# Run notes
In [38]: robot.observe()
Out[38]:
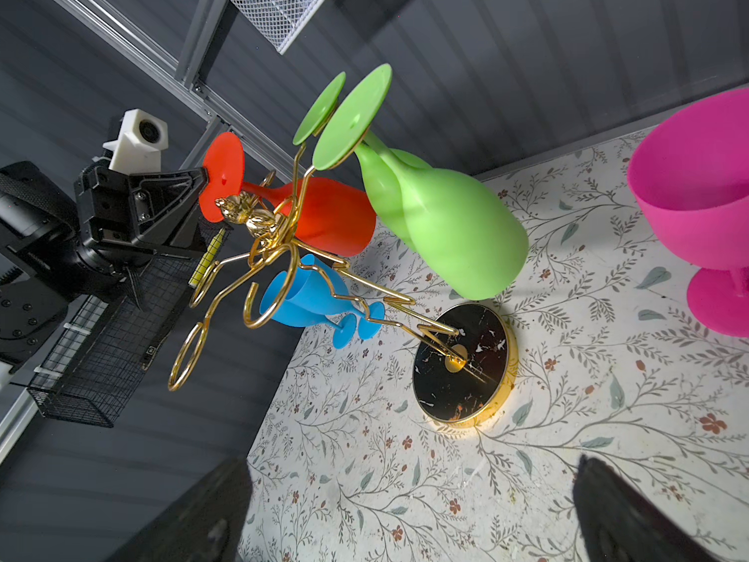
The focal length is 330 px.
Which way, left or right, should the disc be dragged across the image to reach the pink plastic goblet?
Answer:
right
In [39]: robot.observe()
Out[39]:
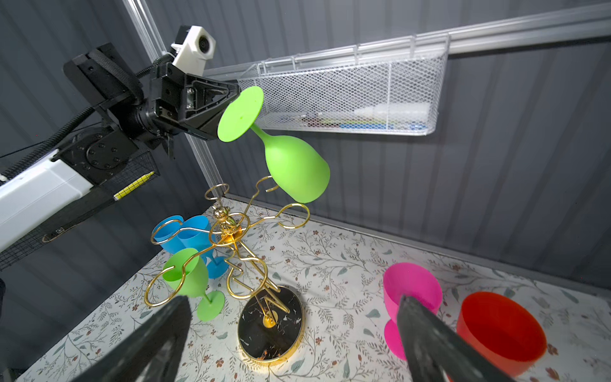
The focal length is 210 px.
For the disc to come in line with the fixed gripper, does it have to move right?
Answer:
Yes
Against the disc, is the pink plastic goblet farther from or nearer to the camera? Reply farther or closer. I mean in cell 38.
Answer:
closer
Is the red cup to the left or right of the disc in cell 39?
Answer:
right
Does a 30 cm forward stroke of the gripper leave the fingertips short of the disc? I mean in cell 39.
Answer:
No
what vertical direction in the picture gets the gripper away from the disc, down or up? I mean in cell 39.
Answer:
up
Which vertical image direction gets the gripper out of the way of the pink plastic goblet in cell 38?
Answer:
down
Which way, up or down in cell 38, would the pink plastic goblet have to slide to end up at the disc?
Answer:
down
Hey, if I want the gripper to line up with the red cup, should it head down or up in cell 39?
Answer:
down
